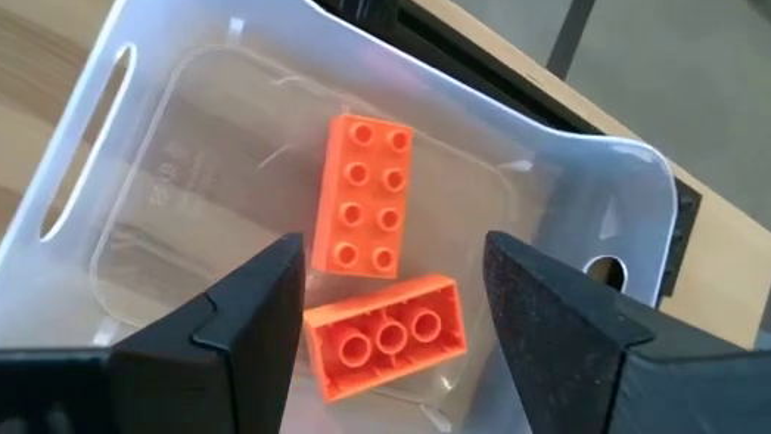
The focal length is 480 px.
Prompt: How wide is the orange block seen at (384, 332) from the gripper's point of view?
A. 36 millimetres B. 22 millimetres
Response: A

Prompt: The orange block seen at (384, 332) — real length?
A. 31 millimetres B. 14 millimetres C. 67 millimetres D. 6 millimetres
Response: C

